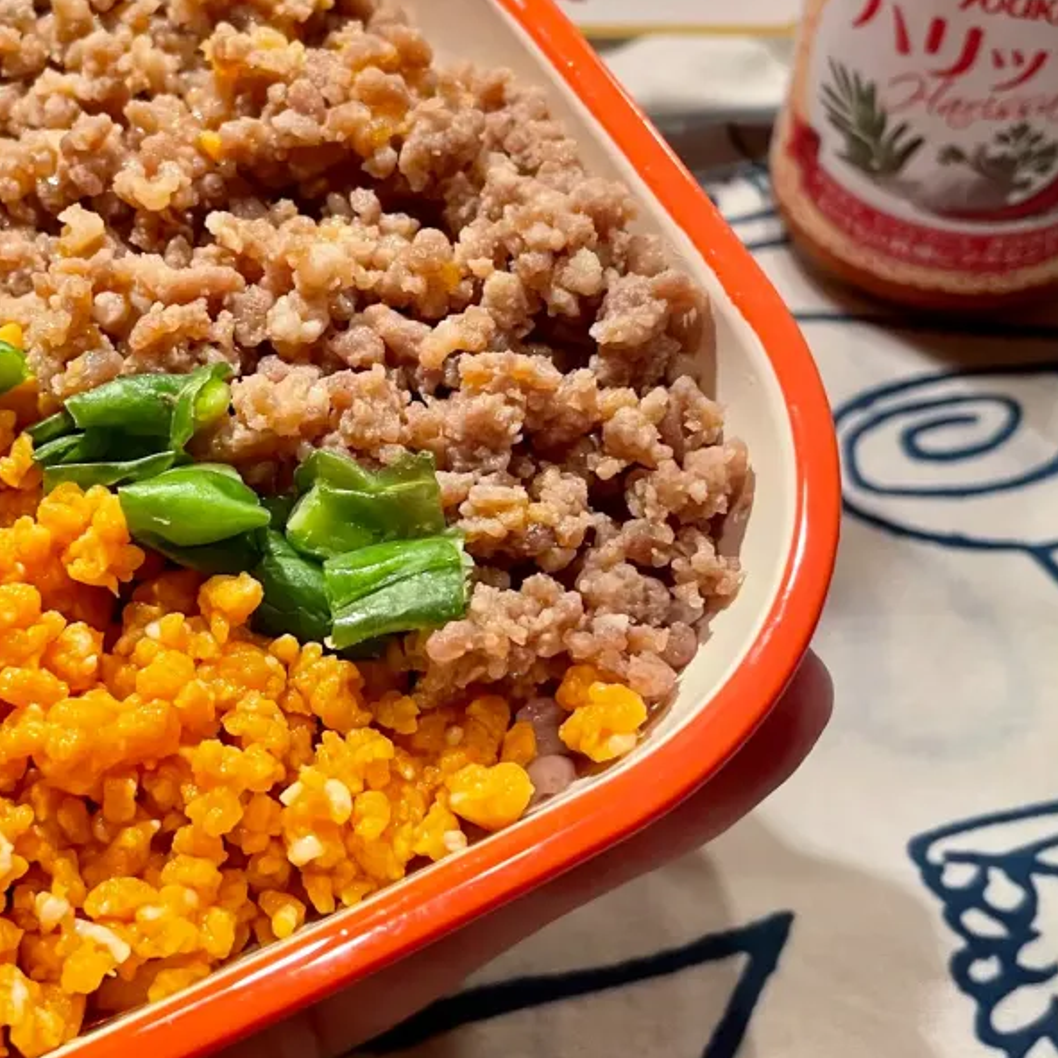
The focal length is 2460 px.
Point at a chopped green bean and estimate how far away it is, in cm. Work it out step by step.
Position in the image: (154, 405)
Edges: (70, 416), (226, 396)
Apparent size = √((226 − 70)² + (416 − 396)²) = 157 px
Real size ≈ 1.7 cm
Depth = focal length × real size ÷ apparent size = 2460 × 1.7 ÷ 157 = 26.6 cm
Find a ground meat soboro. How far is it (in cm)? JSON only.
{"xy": [289, 255], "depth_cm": 27.7}
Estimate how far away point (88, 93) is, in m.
0.292
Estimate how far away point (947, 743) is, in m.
0.336
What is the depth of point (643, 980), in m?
0.318
